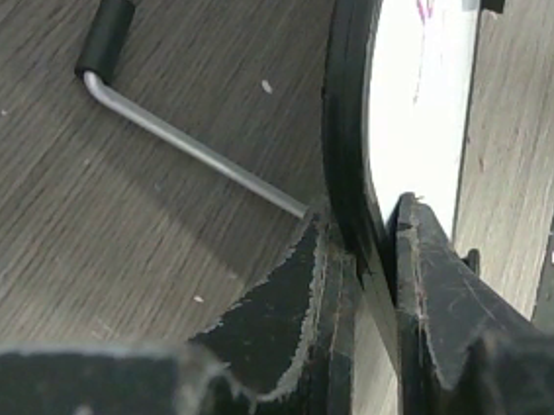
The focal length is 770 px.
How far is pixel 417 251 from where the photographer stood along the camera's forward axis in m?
0.11

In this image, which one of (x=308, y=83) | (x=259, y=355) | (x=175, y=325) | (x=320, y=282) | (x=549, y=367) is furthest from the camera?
(x=308, y=83)

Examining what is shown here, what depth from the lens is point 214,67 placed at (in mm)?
258

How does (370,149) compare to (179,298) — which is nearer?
(370,149)

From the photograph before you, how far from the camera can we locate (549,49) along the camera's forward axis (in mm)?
441

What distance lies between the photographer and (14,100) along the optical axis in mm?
210

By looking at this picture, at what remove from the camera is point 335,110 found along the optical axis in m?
0.10

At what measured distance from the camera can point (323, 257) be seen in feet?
0.36

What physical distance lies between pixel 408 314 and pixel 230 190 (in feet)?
0.56

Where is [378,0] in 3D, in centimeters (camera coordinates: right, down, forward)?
(1.4, -2.8, 10.2)

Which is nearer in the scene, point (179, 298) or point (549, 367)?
point (549, 367)

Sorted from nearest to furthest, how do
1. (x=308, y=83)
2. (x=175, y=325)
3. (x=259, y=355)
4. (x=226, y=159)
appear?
(x=259, y=355) → (x=175, y=325) → (x=226, y=159) → (x=308, y=83)

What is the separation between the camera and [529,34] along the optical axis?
42.5 cm

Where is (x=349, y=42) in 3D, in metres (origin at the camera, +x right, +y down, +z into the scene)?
(0.010, -0.022, 0.103)

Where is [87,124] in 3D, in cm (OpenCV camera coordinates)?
(-5.2, -2.4, 22.4)

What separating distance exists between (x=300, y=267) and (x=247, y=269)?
0.15 metres

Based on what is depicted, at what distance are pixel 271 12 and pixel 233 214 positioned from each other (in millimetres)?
79

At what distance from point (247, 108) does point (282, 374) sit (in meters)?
0.20

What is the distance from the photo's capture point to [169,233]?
0.776 feet

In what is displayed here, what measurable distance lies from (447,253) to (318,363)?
0.137ft

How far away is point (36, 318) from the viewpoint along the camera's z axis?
0.677 feet

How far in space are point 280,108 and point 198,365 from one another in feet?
0.80

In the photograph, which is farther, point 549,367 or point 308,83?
point 308,83
